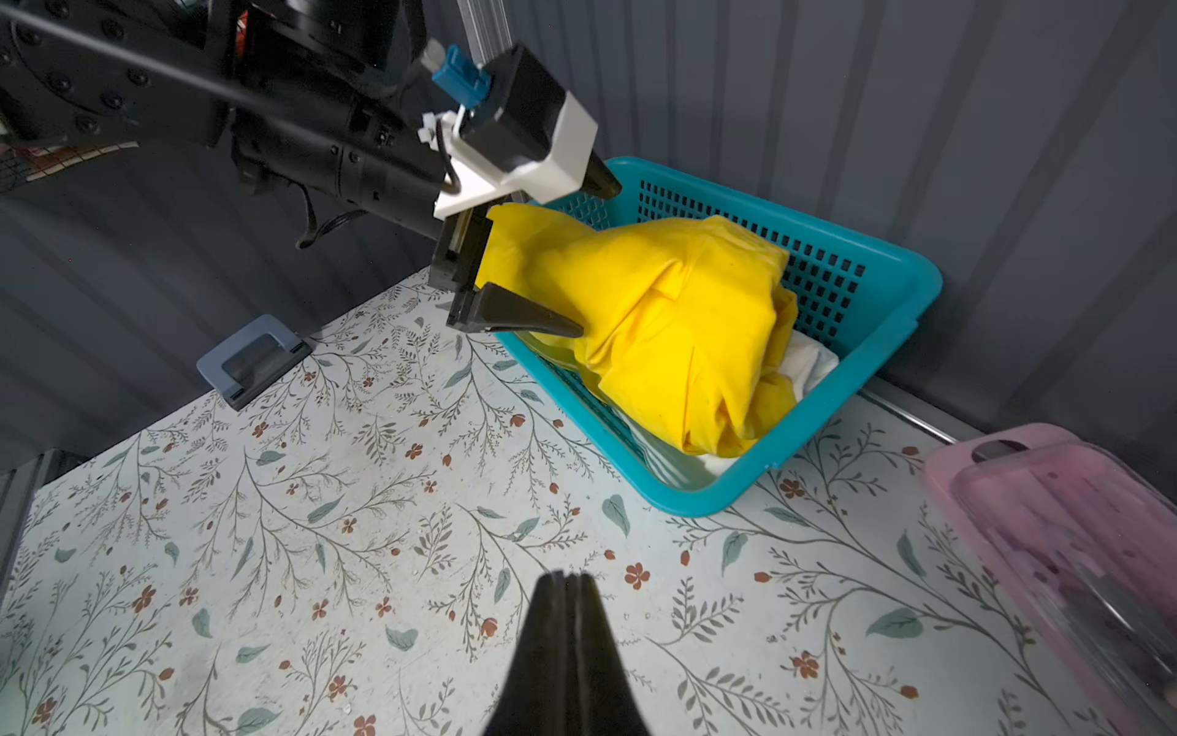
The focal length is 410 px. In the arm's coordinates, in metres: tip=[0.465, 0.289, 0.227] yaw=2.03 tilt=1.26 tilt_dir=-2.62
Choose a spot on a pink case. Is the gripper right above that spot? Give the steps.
Pink case: pixel (1051, 510)
Going straight down, the gripper lands at: (633, 728)
Error right in the image ~ 0.271 m
Error up in the image ~ 0.095 m
Image right, in the arm's axes = (cos(yaw), sin(yaw)) = (cos(2.03), sin(2.03)) = (-0.443, 0.896)
Image up, in the arm's axes = (-sin(yaw), cos(yaw)) = (-0.896, -0.443)
Move = error right * image right + error up * image up = 0.271 * (-0.443, 0.896) + 0.095 * (-0.896, -0.443) = (-0.205, 0.201) m
New position = tip + move = (0.465, 0.289) + (-0.205, 0.201) = (0.260, 0.490) m
Distance to move = sqrt((-0.205)**2 + 0.201**2) = 0.287 m
Lined up (within 0.02 m)? 0.287 >= 0.02, so no
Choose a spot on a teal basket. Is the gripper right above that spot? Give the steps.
Teal basket: pixel (892, 268)
Going straight down, the gripper lands at: (633, 728)
Error right in the image ~ 0.211 m
Error up in the image ~ 0.221 m
Image right, in the arm's axes = (cos(yaw), sin(yaw)) = (cos(2.03), sin(2.03)) = (-0.443, 0.896)
Image up, in the arm's axes = (-sin(yaw), cos(yaw)) = (-0.896, -0.443)
Move = error right * image right + error up * image up = 0.211 * (-0.443, 0.896) + 0.221 * (-0.896, -0.443) = (-0.291, 0.091) m
New position = tip + move = (0.465, 0.289) + (-0.291, 0.091) = (0.174, 0.380) m
Distance to move = sqrt((-0.291)**2 + 0.091**2) = 0.305 m
Lined up (within 0.02 m)? 0.305 >= 0.02, so no
